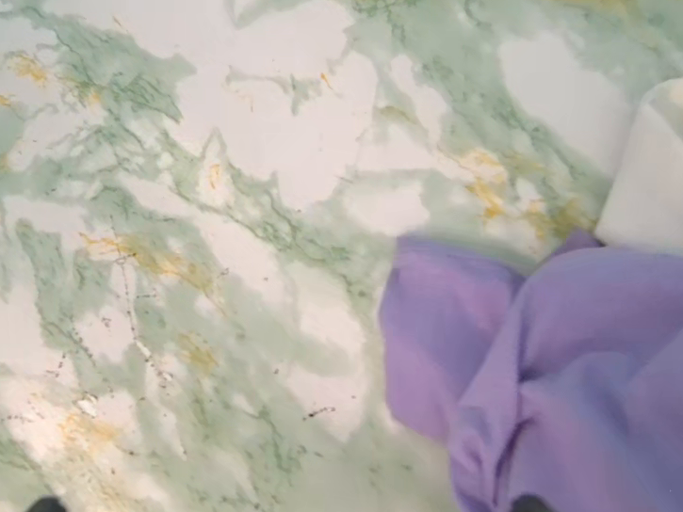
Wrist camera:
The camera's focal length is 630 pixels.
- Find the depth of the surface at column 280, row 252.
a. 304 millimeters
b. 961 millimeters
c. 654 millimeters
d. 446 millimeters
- a
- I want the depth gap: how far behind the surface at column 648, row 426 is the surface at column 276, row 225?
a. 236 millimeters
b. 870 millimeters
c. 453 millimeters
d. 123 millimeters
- d
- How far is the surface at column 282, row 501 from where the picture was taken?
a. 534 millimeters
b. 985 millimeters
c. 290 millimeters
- c
